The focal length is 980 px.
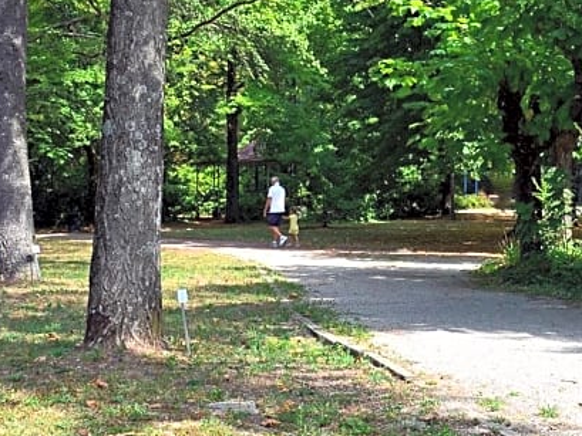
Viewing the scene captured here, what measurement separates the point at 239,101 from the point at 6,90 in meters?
18.6

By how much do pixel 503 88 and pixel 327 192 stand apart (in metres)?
19.0

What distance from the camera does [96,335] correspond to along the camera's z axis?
840 centimetres

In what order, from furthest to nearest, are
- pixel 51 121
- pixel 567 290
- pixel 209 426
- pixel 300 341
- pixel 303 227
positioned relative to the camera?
pixel 303 227 > pixel 51 121 > pixel 567 290 > pixel 300 341 > pixel 209 426

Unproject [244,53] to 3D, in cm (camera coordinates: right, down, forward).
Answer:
(-97, -344, 2047)

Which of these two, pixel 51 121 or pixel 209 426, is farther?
pixel 51 121

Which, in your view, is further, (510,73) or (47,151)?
(47,151)

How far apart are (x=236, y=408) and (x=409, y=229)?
2532 centimetres

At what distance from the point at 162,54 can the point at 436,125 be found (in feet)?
30.9

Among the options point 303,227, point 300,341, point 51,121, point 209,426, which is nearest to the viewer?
point 209,426

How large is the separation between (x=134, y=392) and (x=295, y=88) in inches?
741

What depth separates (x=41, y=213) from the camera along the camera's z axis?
36271mm

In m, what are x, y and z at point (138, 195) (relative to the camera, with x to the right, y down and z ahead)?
(-1.26, -0.19, 8.23)

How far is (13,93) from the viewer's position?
15.5 m

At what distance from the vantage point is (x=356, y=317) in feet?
38.1

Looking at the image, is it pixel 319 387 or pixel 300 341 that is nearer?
pixel 319 387

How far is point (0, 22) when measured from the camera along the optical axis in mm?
15533

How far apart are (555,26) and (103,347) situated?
7413 millimetres

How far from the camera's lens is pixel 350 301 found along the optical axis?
521 inches

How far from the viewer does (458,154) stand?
2522 centimetres

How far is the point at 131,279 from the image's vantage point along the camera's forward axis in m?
8.32

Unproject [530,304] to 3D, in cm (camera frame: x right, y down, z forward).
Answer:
(315, 114, 1291)

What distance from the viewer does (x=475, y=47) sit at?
46.6ft
